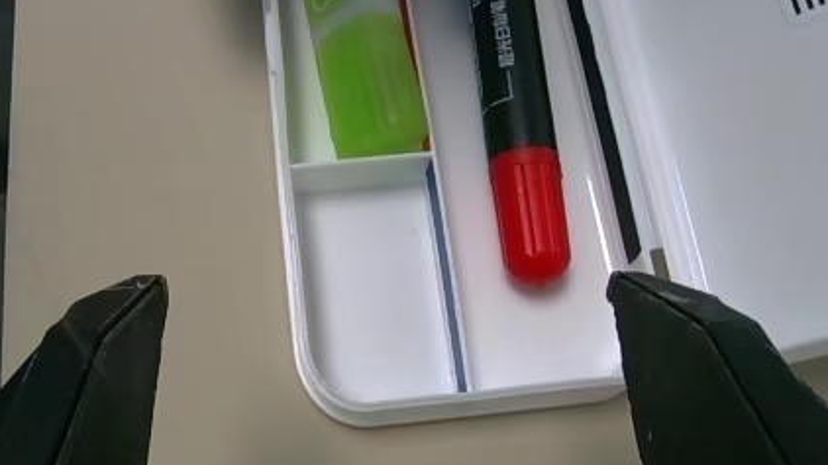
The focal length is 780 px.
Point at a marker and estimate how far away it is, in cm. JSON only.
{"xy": [526, 175], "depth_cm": 19.1}
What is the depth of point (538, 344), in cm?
18.6
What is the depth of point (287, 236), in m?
0.194
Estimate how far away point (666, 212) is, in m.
0.186
